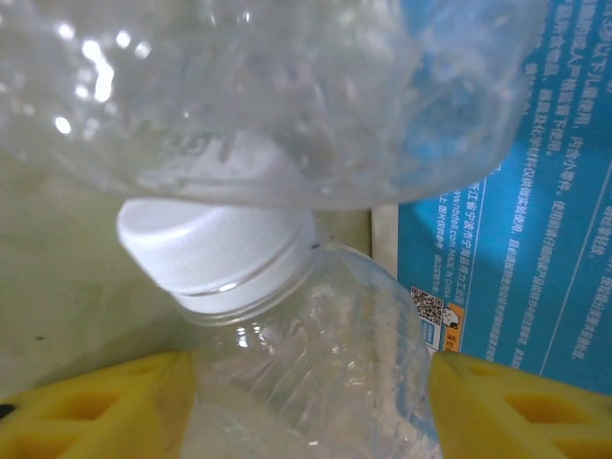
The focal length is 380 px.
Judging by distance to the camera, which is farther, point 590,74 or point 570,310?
point 570,310

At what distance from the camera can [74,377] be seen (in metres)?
0.075

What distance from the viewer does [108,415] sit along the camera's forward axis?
0.200ft

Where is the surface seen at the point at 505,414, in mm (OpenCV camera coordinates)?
(33, 30, 61)

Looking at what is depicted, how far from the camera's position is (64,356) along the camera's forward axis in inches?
2.84

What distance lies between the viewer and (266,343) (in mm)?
90

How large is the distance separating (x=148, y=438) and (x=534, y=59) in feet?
0.350

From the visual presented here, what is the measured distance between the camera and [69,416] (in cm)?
6.7

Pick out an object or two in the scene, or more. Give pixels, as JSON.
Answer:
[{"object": "white-capped bottle", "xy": [306, 316]}]

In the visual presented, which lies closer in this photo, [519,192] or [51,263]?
[51,263]

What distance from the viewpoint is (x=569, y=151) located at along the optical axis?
79 millimetres

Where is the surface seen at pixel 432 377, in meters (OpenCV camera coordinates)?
(0.031, 0.036, 0.091)

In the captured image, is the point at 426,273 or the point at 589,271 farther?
the point at 426,273

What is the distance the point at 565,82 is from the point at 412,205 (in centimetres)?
5.1

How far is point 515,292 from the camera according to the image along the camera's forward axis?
0.340 feet

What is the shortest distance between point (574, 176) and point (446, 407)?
5.8cm

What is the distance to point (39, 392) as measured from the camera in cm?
6.8

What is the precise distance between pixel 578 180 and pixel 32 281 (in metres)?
0.109
